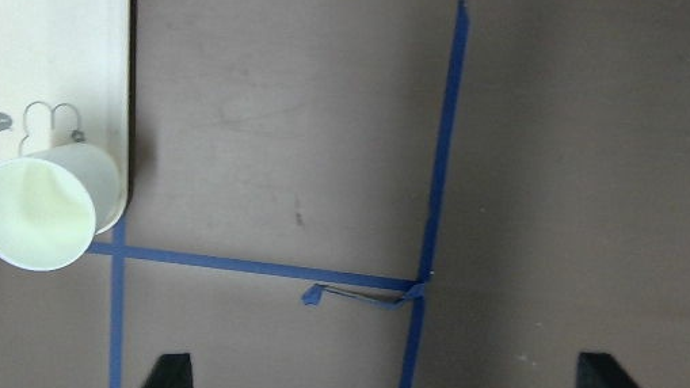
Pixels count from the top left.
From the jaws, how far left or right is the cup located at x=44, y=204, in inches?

The left/right displacement of the cup located at x=44, y=204 relative to the tool tip is 9.4 in to the left.

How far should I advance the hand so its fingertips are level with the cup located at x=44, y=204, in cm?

The cup located at x=44, y=204 lies ahead of the gripper tips, along the gripper axis, by 30.9 cm.

